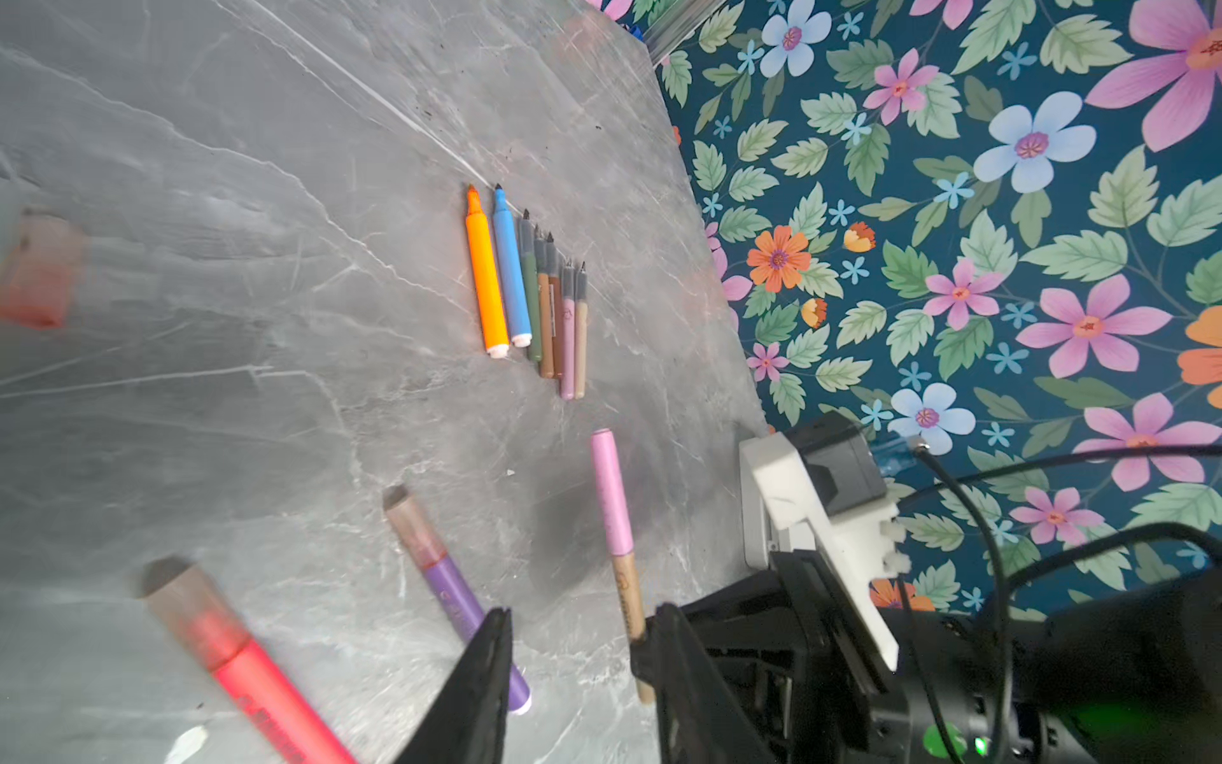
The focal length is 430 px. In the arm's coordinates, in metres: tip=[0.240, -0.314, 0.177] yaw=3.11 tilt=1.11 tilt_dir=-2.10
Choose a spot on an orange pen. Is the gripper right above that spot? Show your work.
Orange pen: pixel (477, 221)
Going straight down, the gripper lands at: (335, 618)
Error right in the image ≈ 0.033 m
Error up in the image ≈ 0.235 m
Image right, in the arm's axes = (cos(yaw), sin(yaw)) = (cos(3.11), sin(3.11)) = (-1.000, 0.032)
Image up, in the arm's axes = (-sin(yaw), cos(yaw)) = (-0.032, -1.000)
Move = error right × image right + error up × image up = 0.033 × (-1.000, 0.032) + 0.235 × (-0.032, -1.000) = (-0.041, -0.234) m
Goal = tip + move = (0.240, -0.314) + (-0.041, -0.234) = (0.199, -0.548) m
Distance to move = √((-0.041)² + (-0.234)²) = 0.238 m
Lined up (within 0.02 m)? 0.238 ≥ 0.02, so no
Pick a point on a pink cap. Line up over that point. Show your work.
Pink cap: pixel (604, 454)
Going straight down, the gripper lands at: (335, 618)
Error right in the image ≈ 0.076 m
Error up in the image ≈ 0.066 m
Image right, in the arm's axes = (cos(yaw), sin(yaw)) = (cos(3.11), sin(3.11)) = (-1.000, 0.032)
Image up, in the arm's axes = (-sin(yaw), cos(yaw)) = (-0.032, -1.000)
Move = error right × image right + error up × image up = 0.076 × (-1.000, 0.032) + 0.066 × (-0.032, -1.000) = (-0.078, -0.064) m
Goal = tip + move = (0.240, -0.314) + (-0.078, -0.064) = (0.162, -0.378) m
Distance to move = √((-0.078)² + (-0.064)²) = 0.101 m
Lined up before moving (within 0.02 m)? 0.101 ≥ 0.02, so no
